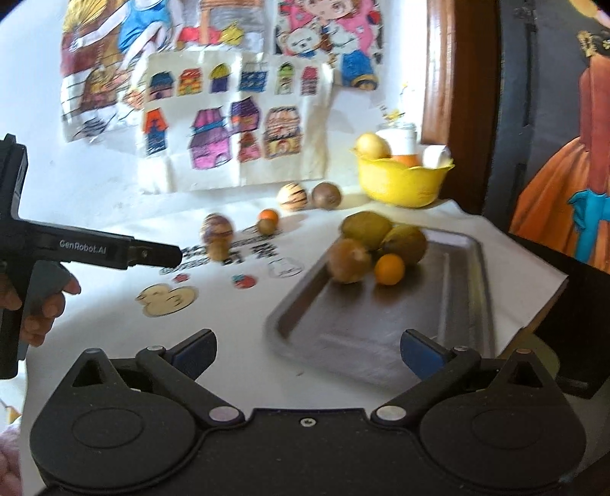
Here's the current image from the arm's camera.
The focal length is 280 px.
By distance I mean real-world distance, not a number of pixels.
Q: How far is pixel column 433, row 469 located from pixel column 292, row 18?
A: 619 millimetres
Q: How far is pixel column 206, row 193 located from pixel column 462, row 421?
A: 531 millimetres
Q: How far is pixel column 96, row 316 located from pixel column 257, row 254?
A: 221 millimetres
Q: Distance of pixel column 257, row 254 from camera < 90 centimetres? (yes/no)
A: yes
